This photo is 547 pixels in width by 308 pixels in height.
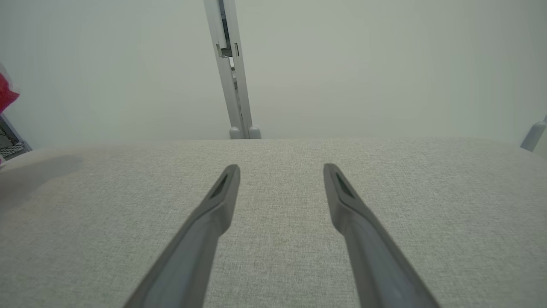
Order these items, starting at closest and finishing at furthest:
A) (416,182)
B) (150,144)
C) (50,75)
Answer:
(416,182) → (150,144) → (50,75)

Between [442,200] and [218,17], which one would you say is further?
[218,17]

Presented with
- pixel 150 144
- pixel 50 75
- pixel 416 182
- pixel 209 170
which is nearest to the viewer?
pixel 416 182

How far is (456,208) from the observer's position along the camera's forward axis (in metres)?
0.217

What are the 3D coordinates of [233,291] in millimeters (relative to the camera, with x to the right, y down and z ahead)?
(-32, 108, 166)

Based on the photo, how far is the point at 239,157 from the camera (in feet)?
1.100

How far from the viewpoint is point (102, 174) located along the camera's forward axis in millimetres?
321

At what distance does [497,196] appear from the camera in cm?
22.8

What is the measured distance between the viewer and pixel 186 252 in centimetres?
6.3

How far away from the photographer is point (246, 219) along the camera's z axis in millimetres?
223

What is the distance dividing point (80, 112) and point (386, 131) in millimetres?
1091

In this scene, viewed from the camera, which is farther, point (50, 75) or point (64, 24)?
point (50, 75)

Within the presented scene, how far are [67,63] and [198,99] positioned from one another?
0.457 meters

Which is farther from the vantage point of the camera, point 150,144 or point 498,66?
point 498,66

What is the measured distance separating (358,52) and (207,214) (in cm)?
62.6

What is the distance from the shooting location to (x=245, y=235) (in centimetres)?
20.7

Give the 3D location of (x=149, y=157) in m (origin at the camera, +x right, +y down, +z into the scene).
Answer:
(-0.211, 0.005, 0.358)

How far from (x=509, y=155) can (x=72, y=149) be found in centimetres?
76.6

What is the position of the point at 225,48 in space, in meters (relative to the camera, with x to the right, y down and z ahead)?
(-0.139, -0.304, 0.607)

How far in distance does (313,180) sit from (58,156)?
19.29 inches

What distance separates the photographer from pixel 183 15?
0.566 m

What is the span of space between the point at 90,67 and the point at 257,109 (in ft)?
1.865

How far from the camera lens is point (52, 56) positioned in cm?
66.0
